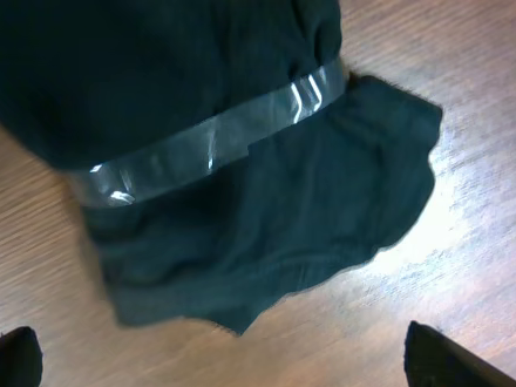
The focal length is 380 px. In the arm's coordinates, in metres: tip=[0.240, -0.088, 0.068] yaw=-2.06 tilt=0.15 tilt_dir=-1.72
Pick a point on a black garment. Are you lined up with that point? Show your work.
Black garment: at (97, 75)
Going straight down, the gripper lands at: (188, 254)
Error right in the image ≈ -0.028 m
Error up in the image ≈ 0.062 m
Image right, in the arm's axes = (cos(yaw), sin(yaw)) = (cos(-2.06), sin(-2.06)) = (-0.470, -0.883)
Image up, in the arm's axes = (-sin(yaw), cos(yaw)) = (0.883, -0.470)
Move = error right · image right + error up · image up = -0.028 · (-0.470, -0.883) + 0.062 · (0.883, -0.470) = (0.068, -0.004) m
Target = tip + move = (0.240, -0.088) + (0.068, -0.004) = (0.308, -0.092) m
Length of the move = √(0.068² + (-0.004)²) = 0.068 m
Lined up (within 0.02 m)? 0.068 ≥ 0.02, so no
